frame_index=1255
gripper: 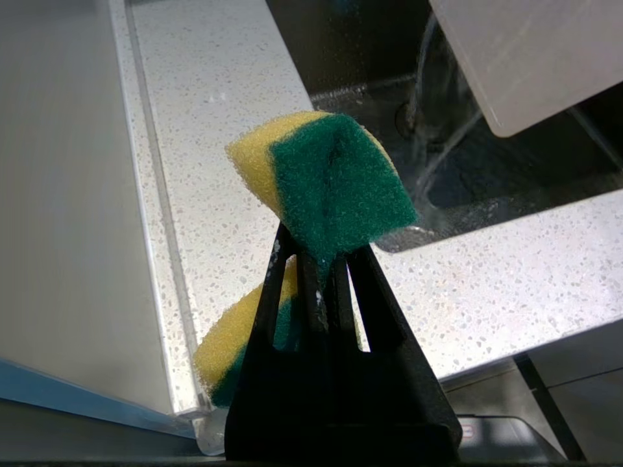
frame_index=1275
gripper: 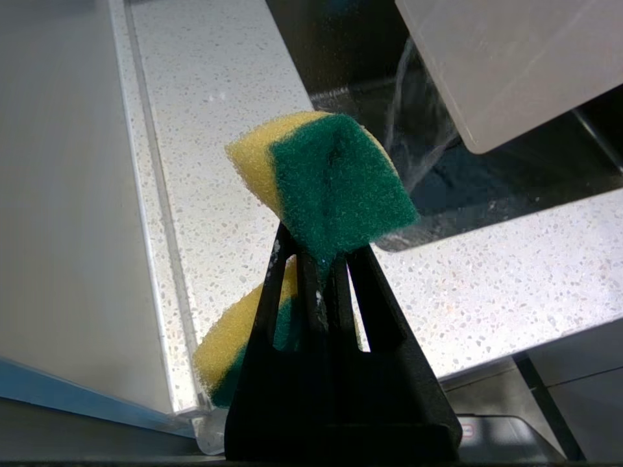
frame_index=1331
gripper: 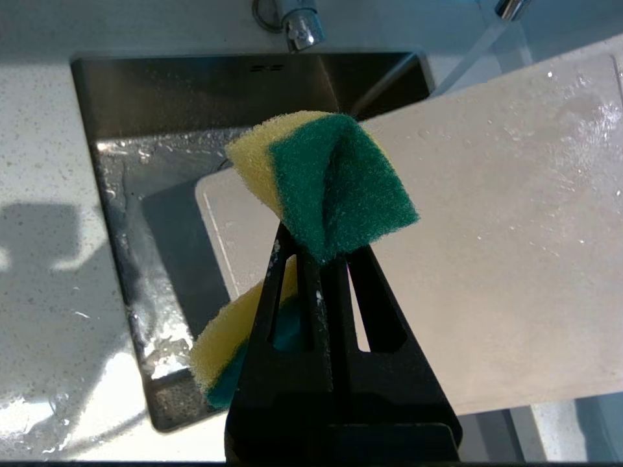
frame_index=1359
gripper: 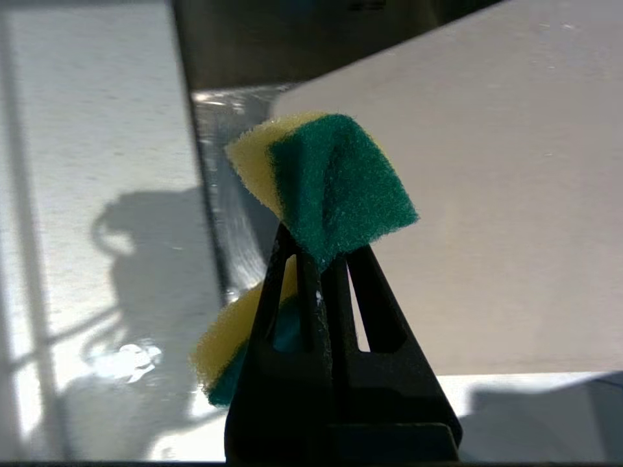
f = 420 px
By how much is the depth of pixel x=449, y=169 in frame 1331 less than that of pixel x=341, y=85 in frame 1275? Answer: 0.462 meters
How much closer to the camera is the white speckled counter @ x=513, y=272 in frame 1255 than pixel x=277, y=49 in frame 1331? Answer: 0.220 meters
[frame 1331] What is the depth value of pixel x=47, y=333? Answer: 0.366 meters
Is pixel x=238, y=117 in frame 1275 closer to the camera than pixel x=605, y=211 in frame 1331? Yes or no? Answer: No
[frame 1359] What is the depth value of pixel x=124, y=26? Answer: 0.423 meters
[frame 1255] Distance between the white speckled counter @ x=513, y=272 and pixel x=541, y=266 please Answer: 0.024 meters
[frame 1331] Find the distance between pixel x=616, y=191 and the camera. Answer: 0.257 meters
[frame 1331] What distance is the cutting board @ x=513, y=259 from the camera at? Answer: 0.263 meters
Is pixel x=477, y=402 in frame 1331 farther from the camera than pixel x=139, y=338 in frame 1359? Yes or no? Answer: No
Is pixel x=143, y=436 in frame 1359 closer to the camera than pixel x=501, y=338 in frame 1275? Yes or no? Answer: No
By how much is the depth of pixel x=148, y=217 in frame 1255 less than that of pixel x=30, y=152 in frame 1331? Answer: 0.092 meters
